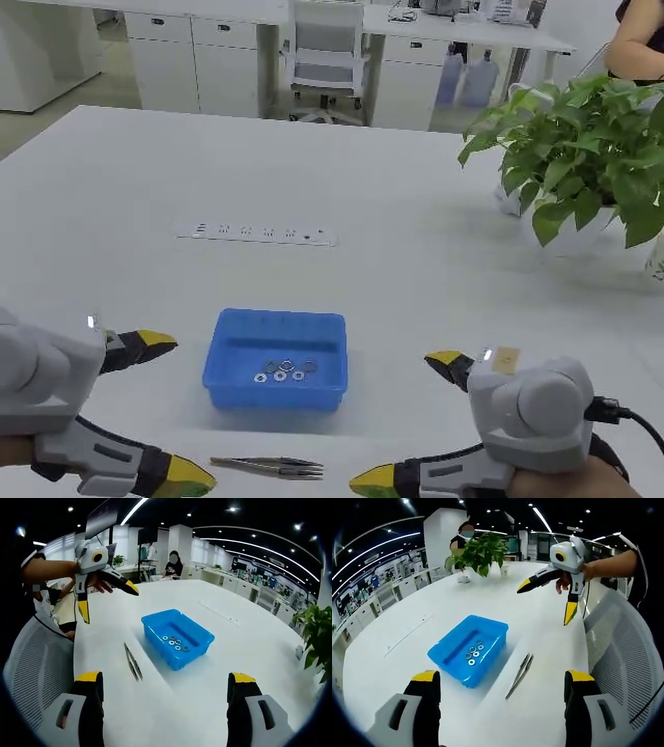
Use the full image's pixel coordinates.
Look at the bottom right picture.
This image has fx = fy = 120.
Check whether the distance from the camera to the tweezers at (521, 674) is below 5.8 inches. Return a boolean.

false

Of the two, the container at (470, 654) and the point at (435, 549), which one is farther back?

I'd go with the point at (435, 549).

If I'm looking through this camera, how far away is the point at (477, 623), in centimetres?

That's 32.0 centimetres.

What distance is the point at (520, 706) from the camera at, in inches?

Roughly 6.5 inches.

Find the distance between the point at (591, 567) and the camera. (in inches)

That's 7.5 inches.

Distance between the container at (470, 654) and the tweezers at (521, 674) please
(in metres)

Roughly 0.128 metres.

